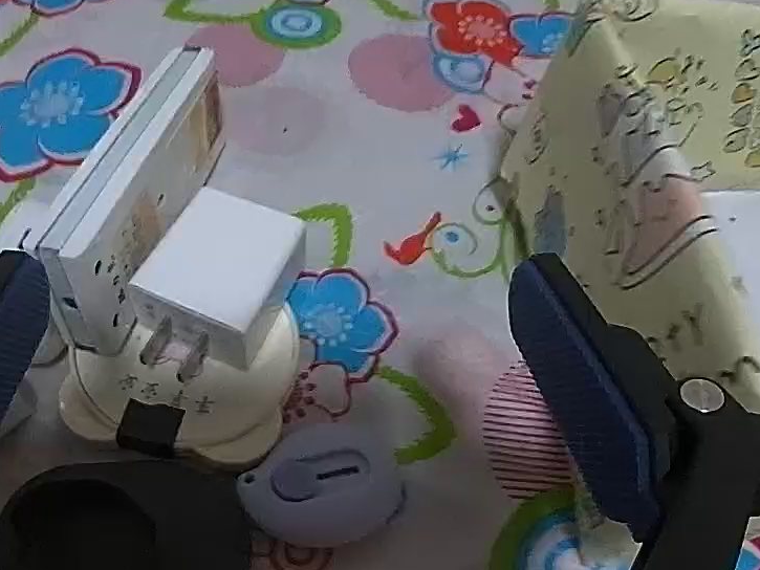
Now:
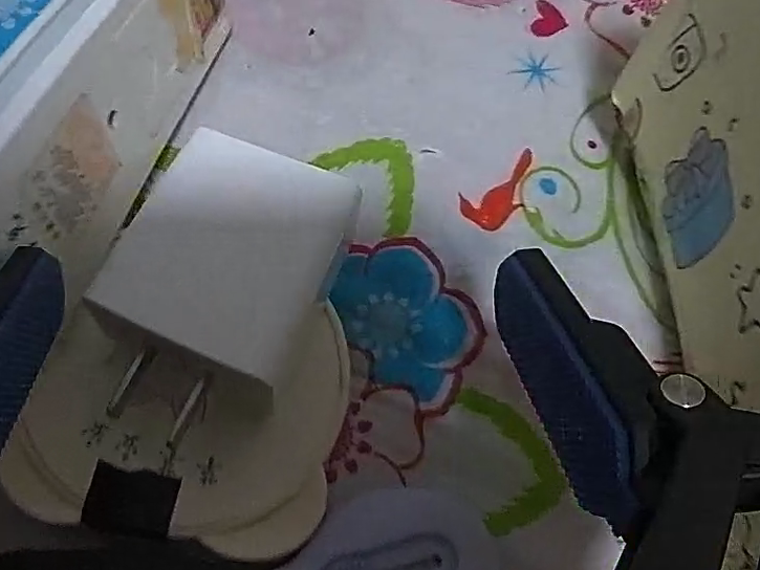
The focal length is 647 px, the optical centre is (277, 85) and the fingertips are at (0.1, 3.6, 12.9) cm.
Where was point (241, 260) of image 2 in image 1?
[228, 264]
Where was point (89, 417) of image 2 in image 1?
[125, 371]
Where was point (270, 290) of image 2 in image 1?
[246, 281]
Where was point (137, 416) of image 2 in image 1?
[157, 371]
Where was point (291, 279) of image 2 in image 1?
[261, 275]
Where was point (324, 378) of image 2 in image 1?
[282, 351]
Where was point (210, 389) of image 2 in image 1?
[205, 350]
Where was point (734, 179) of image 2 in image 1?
[566, 217]
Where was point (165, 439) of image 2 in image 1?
[175, 384]
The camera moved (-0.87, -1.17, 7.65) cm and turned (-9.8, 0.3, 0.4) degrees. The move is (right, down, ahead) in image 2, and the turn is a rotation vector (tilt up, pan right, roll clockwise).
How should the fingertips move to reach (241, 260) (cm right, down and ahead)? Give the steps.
Match in image 1: (228, 264)
Lens distortion: small
With the camera's turn undone = (228, 264) rotated by (9.8, -0.3, -0.4) degrees = (227, 150)
Shift in y = 150 − 260 = -110 px
Pixels from centre = 150 − 85 = 65 px
Depth = (focal length × move down − pixels from centre × move ahead) / shift = (647 × (-1.17) − 65 × 7.65) / (-110) = (-756.99 − 497.25) / (-110) = -1254.24 / (-110) = 11.4 cm
Right of the camera = (x − centre x) × depth / focal length = (241 − 277) × 11.4 / 647 = -0.6 cm
Down from the camera = (y − centre y) × depth / focal length = (260 − 85) × 11.4 / 647 = 3.1 cm
From the fingertips = (right, down, depth) − fingertips = (-0.6, 3.1, 11.4) − (0.1, 3.6, 12.9) = (-0.7, -0.5, -1.5) cm
Is that point where the fingertips would close? yes
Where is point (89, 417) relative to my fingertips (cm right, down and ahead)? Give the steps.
Match in image 1: (125, 371)
Lens distortion: large, but it has little effect on this depth
With the camera's turn undone = (125, 371) rotated by (9.8, -0.3, -0.4) degrees = (132, 248)
Shift in y = 248 − 417 = -169 px
Pixels from centre = 248 − 85 = 163 px
Depth = (focal length × move down − pixels from centre × move ahead) / shift = (647 × (-1.17) − 163 × 7.65) / (-169) = (-756.99 − 1246.95) / (-169) = -2003.94 / (-169) = 11.9 cm
Right of the camera ≈ -3.9 cm
Down from the camera ≈ 7.0 cm
From the fingertips = (right, down, depth) − fingertips = (-3.9, 7.0, 11.9) − (0.1, 3.6, 12.9) = (-4.0, 3.4, -1.0) cm
Is that point where the fingertips would close? no
